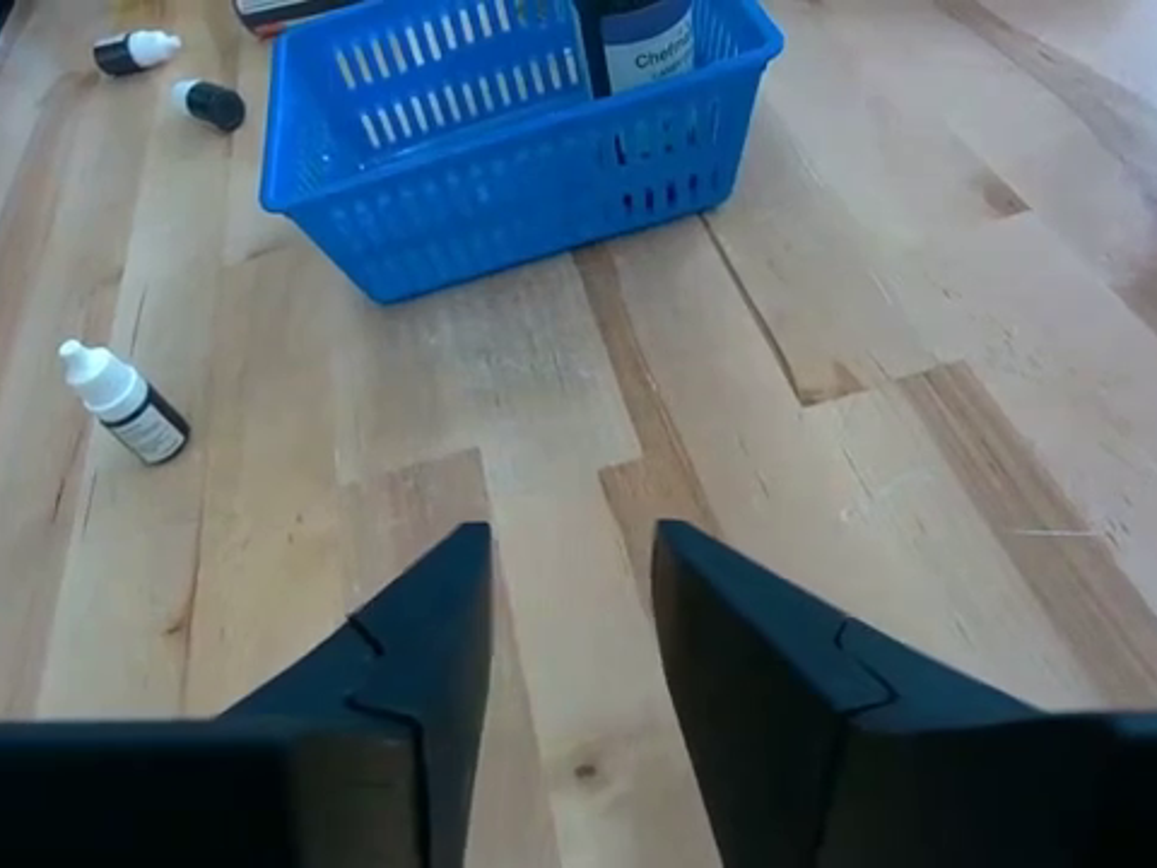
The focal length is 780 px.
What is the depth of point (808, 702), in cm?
6.3
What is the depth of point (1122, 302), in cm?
20.3
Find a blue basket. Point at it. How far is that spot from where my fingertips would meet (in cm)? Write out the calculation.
Where the fingertips would meet: at (590, 566), depth: about 10.9 cm
Blue basket: at (456, 167), depth: about 22.2 cm
Forward = object depth - fingertip depth = 22.2 - 10.9 = 11.3 cm
Right of the fingertips: about -2.7 cm
Down from the fingertips: about -9.4 cm
Distance = sqrt(forward^2 + right^2 + down^2) = sqrt(11.3^2 + (-2.7)^2 + (-9.4)^2) = 14.9 cm
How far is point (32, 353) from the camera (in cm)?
30.8
